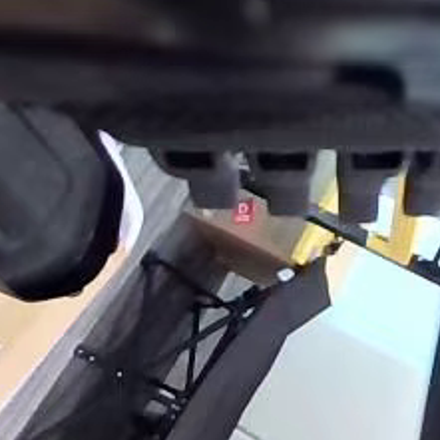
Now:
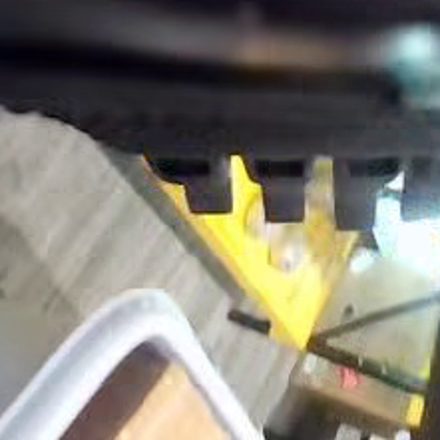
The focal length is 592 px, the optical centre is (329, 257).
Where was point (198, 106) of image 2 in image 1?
on the gripper
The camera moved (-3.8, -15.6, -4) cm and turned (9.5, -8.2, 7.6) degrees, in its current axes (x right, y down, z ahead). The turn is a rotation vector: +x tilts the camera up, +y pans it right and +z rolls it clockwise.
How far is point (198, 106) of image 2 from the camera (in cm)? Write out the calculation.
Match in image 1: it moves with the camera, so can't triangulate
Estimated depth: about 6.0 cm
